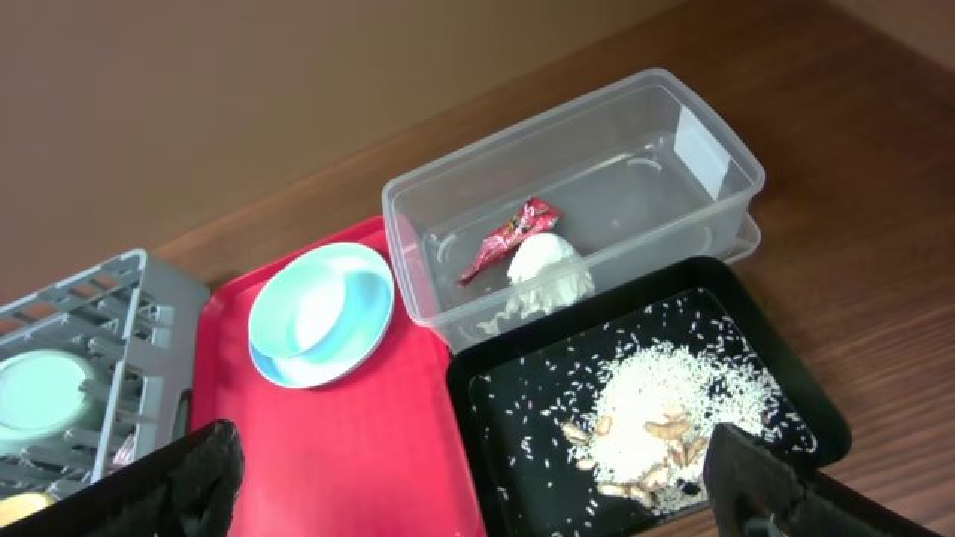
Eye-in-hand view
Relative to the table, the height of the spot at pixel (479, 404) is 0.0 centimetres.
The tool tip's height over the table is 34.1 centimetres.
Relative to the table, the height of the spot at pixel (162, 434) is 4.3 centimetres.
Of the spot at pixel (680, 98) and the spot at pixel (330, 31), the spot at pixel (330, 31) is higher.
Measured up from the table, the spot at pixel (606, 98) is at 9.6 centimetres.
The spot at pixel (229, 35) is 21.2 centimetres above the table.
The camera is 43.5 centimetres above the table.
